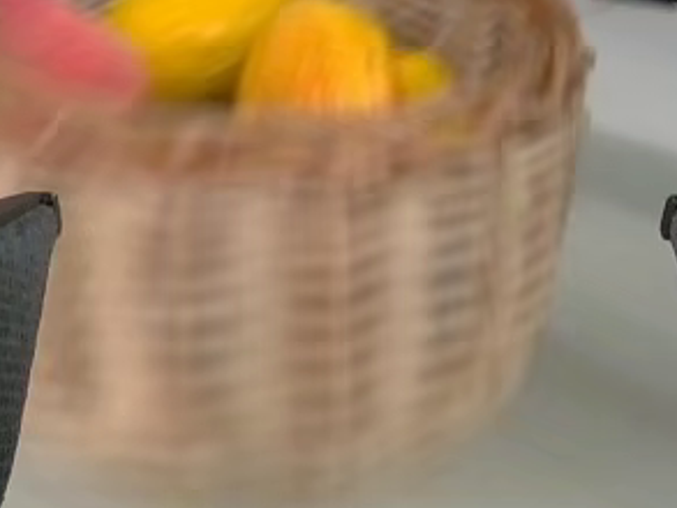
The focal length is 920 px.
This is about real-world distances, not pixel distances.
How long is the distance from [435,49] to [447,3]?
0.017 metres

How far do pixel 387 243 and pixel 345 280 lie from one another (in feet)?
0.035

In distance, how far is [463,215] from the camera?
0.184 meters

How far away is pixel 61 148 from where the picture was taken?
0.549ft

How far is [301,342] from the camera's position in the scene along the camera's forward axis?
0.184 meters

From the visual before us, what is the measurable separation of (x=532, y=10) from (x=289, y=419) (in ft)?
0.419

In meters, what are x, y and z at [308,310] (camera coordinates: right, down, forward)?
(-0.006, 0.011, 0.179)

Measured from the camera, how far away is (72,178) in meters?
0.165

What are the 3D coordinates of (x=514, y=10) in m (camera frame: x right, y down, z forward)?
(0.048, -0.068, 0.250)

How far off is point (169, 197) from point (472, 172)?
0.061m

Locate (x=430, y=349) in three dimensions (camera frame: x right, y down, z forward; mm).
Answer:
(19, 20, 200)

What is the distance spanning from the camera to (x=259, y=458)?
202 millimetres

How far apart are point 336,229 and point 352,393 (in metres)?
0.044

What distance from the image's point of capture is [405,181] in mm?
173

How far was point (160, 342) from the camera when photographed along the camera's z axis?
0.180m

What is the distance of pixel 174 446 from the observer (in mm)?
196

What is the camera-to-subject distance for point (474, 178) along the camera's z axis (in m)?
0.182

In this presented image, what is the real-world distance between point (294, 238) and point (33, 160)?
0.051m
